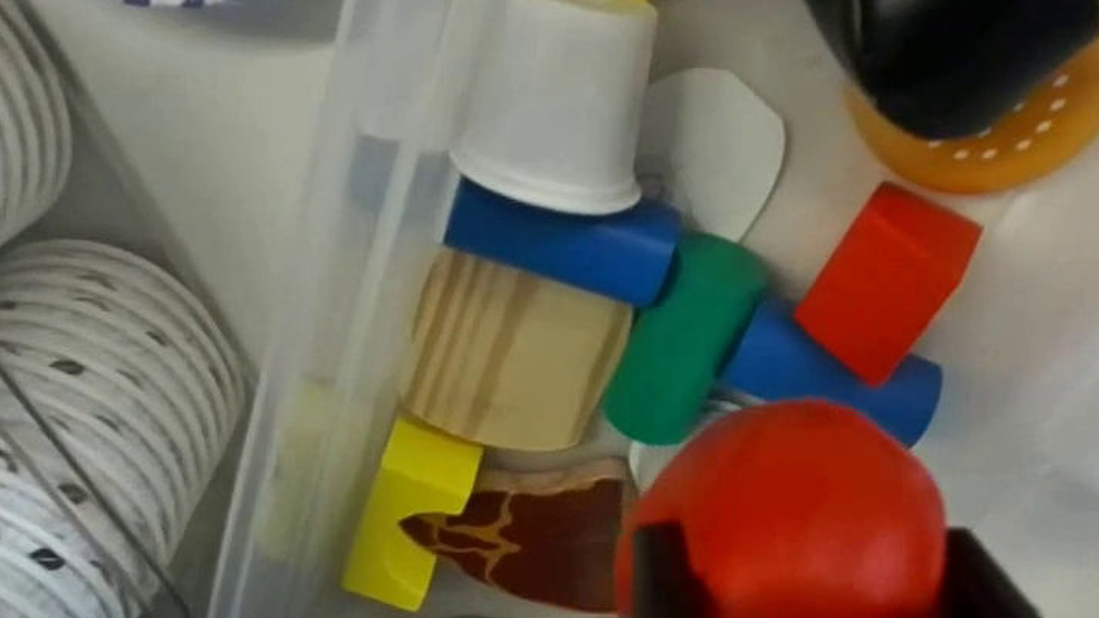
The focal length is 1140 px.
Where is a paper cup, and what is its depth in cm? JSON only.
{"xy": [550, 132], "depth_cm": 27.2}
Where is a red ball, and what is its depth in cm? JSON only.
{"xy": [804, 504], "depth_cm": 15.3}
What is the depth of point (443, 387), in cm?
35.9
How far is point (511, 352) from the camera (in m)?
0.349
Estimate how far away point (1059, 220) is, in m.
0.319
